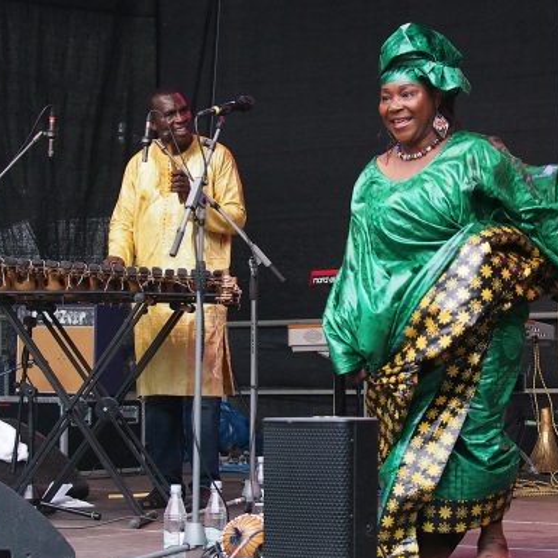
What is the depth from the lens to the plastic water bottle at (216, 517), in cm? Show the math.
Edges: (214, 480), (214, 544)
Actual span parallel to the image plane ~ 25.1 cm
Apparent span = 544 - 480 = 64 px
Focal length ~ 1420 px
Depth = focal length * actual span / apparent span = 1420 * 25.1 / 64 = 556.9 cm
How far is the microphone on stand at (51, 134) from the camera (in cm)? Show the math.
Edges: (52, 111), (49, 157)
Actual span parallel to the image plane ~ 21.2 cm
Apparent span = sqrt((52 - 49)**2 + (157 - 111)**2) = 46 px
Depth = focal length * actual span / apparent span = 1420 * 21.2 / 46 = 654.4 cm
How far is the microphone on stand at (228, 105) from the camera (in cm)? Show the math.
Edges: (197, 114), (254, 101)
Actual span parallel to the image plane ~ 22.5 cm
Apparent span = sqrt((254 - 197)**2 + (114 - 101)**2) = 58 px
Depth = focal length * actual span / apparent span = 1420 * 22.5 / 58 = 550.9 cm
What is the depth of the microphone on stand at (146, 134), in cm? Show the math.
Edges: (147, 111), (144, 162)
Actual span parallel to the image plane ~ 21.8 cm
Apparent span = sqrt((147 - 144)**2 + (162 - 111)**2) = 51 px
Depth = focal length * actual span / apparent span = 1420 * 21.8 / 51 = 607.0 cm
